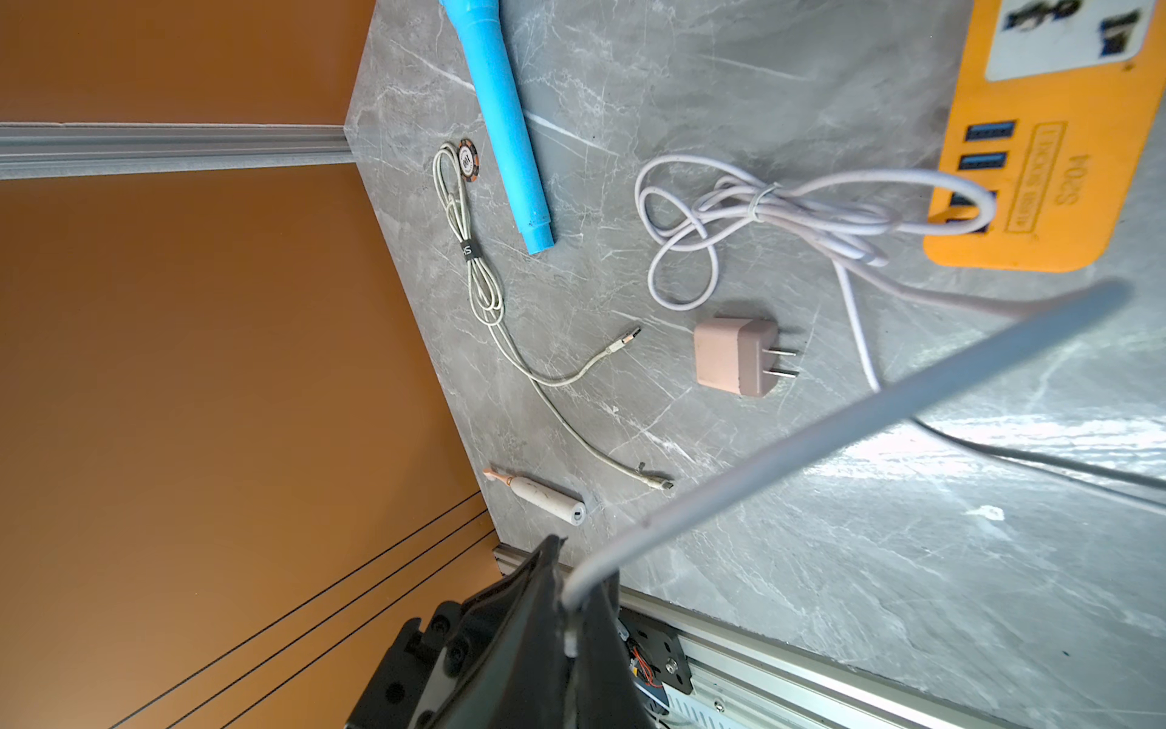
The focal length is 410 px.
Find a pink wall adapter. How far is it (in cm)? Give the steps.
Pixel: (736, 356)
Edges: (736, 394), (738, 318)
Size in pixels = sqrt((738 - 736)^2 + (394 - 318)^2) = 76 px
Actual size ≈ 4.5 cm
Distance from the camera = focal length * actual size / size in pixels = 410 * 4.5 / 76 = 24.3 cm
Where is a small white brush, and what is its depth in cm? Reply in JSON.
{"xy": [545, 499], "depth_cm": 50.1}
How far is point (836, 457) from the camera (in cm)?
25.3
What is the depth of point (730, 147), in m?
0.244
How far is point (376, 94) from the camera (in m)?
0.546
